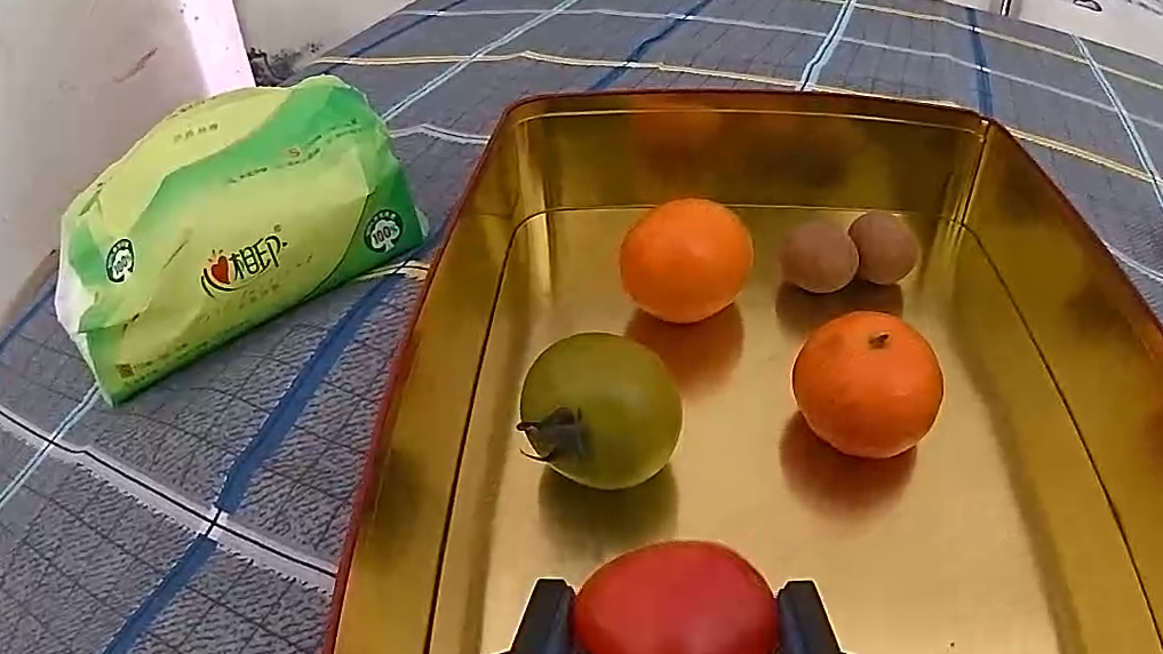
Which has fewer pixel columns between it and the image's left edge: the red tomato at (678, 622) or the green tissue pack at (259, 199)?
The green tissue pack.
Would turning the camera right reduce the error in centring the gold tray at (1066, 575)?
Yes.
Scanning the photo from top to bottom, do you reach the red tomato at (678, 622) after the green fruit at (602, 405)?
Yes.
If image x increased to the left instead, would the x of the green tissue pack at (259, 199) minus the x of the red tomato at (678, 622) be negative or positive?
Positive.
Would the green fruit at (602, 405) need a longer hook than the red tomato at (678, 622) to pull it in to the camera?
Yes.
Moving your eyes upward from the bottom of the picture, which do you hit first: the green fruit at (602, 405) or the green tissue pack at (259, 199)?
The green fruit.
